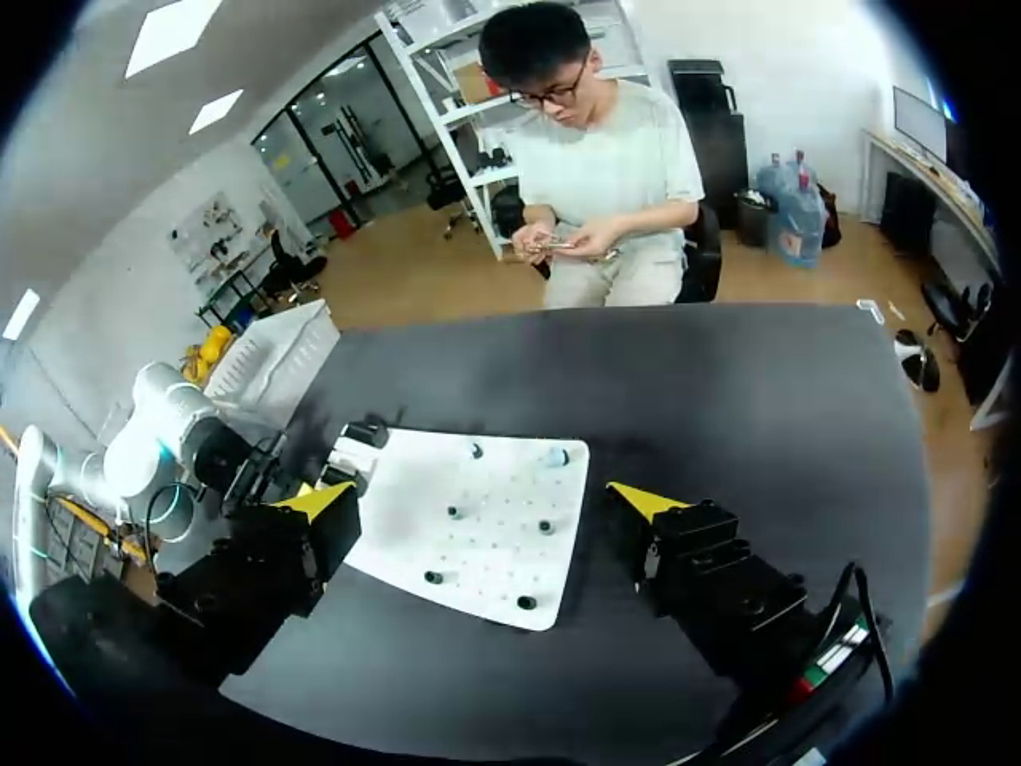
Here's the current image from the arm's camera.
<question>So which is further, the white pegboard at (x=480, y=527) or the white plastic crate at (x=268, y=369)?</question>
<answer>The white plastic crate.</answer>
